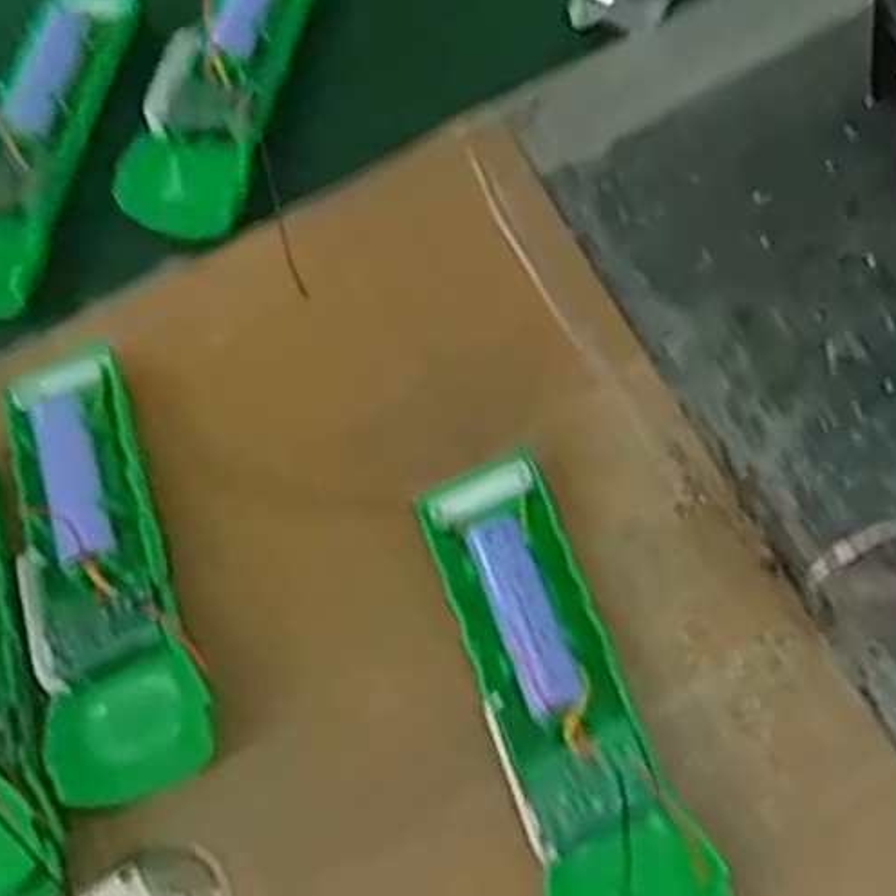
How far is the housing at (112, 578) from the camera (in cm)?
44.9
